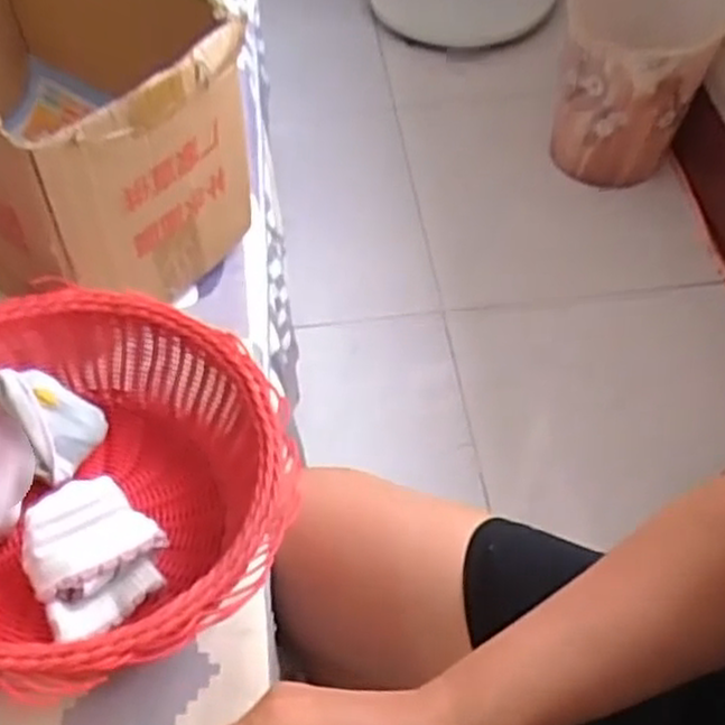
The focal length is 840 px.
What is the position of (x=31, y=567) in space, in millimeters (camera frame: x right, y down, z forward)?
(-208, 128, 498)

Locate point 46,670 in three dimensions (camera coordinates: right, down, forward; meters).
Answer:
(-0.170, 0.165, 0.418)

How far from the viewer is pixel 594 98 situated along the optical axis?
52.84 inches

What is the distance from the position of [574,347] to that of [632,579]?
1.00 m

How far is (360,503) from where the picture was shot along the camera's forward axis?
22.46 inches

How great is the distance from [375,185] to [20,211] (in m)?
1.15

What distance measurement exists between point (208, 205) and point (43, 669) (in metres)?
0.38

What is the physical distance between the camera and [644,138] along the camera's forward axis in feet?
4.50

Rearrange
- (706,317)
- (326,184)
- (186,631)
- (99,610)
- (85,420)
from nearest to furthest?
(186,631) → (99,610) → (85,420) → (706,317) → (326,184)

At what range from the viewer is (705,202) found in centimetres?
136.7

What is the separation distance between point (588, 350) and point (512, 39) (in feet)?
2.35

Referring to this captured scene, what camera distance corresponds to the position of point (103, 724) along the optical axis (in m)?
0.49

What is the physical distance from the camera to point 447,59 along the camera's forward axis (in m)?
1.71

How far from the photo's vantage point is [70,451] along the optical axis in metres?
0.56

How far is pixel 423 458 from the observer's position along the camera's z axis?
3.797 ft

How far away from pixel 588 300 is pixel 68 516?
0.97 m

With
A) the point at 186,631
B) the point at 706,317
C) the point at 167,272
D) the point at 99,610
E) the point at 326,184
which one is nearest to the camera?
the point at 186,631

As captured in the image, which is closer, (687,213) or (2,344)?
(2,344)

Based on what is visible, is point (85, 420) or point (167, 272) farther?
point (167, 272)

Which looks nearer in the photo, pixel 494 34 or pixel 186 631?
pixel 186 631

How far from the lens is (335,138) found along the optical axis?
1679 mm

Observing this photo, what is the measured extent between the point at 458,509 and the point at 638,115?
3.116 ft

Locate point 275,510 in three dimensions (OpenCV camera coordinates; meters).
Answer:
(-0.053, 0.090, 0.498)
